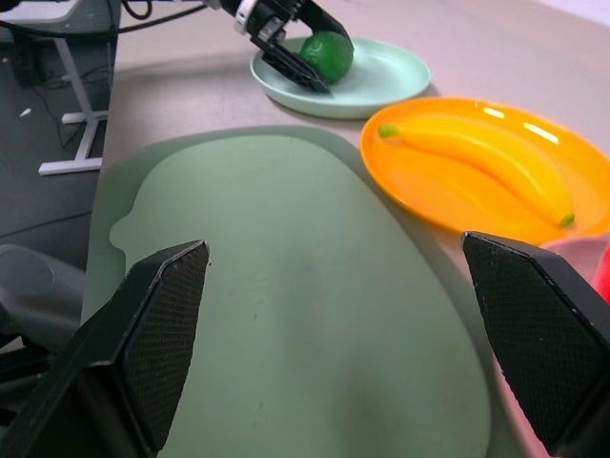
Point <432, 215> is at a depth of twenty-four centimetres.
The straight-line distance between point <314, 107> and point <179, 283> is thirty centimetres.
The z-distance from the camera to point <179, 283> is eight centimetres.
